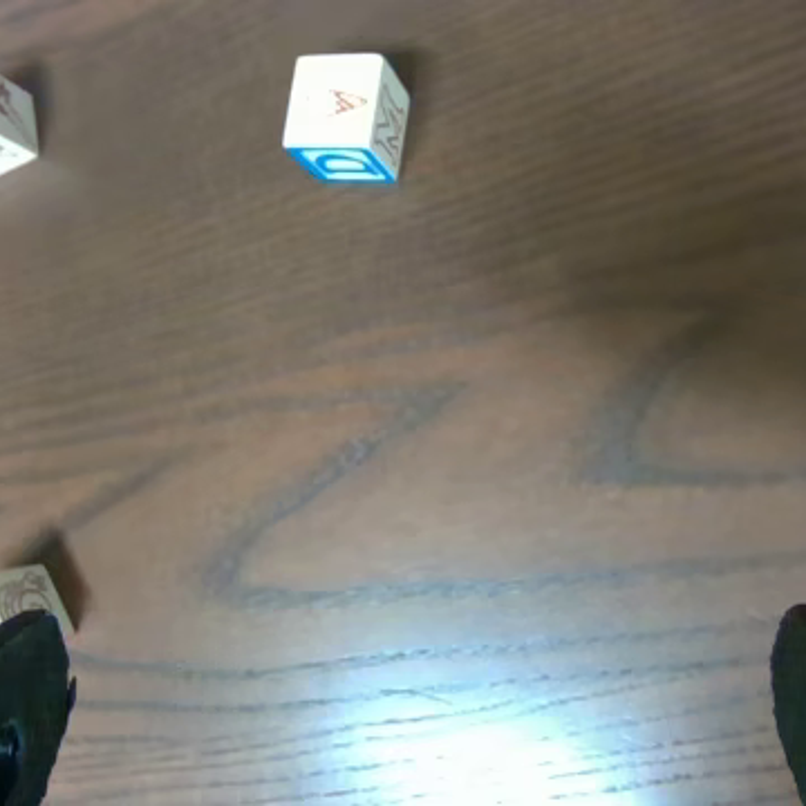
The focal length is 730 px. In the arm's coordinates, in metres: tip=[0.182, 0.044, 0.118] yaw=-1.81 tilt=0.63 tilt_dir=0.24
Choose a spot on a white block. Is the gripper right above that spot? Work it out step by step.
White block: at (343, 135)
Where the gripper would land: (550, 567)
Error right in the picture ≈ -0.056 m
Error up in the picture ≈ 0.132 m
Picture right, in the arm's axes = (cos(yaw), sin(yaw)) = (cos(-1.81), sin(-1.81)) = (-0.237, -0.972)
Picture up, in the arm's axes = (-sin(yaw), cos(yaw)) = (0.972, -0.237)
Move = error right × picture right + error up × picture up = -0.056 × (-0.237, -0.972) + 0.132 × (0.972, -0.237) = (0.142, 0.023) m
New position = tip + move = (0.182, 0.044) + (0.142, 0.023) = (0.324, 0.067) m
Distance to move = √(0.142² + 0.023²) = 0.144 m
Lined up (within 0.02 m)? 0.144 ≥ 0.02, so no
